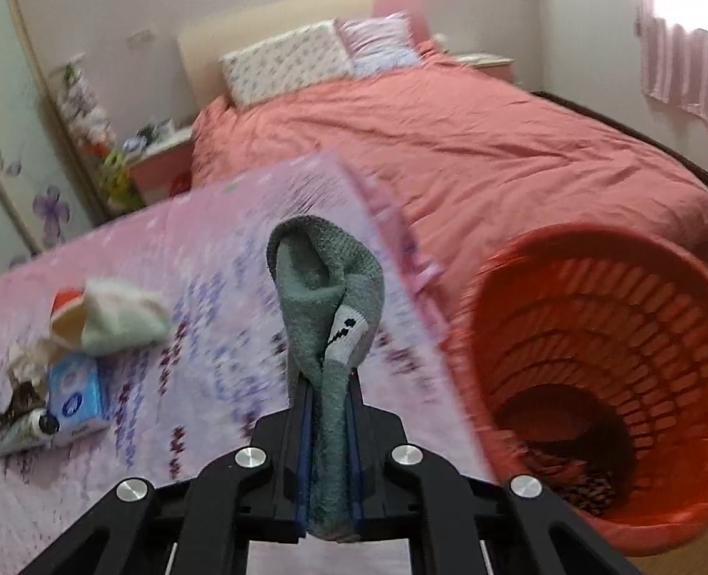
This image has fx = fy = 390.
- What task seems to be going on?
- The gripper seems to be picking up a sock, perhaps to put it in the laundry basket.
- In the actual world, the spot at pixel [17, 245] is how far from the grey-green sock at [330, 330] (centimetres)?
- about 178.6 cm
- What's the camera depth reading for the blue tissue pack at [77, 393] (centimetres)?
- about 21.8 cm
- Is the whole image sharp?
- No, the sock and gripper are fairly clear, but much of the rest is blurry.
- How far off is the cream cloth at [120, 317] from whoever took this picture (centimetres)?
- about 24.8 cm
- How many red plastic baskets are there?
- There is one red plastic basket.
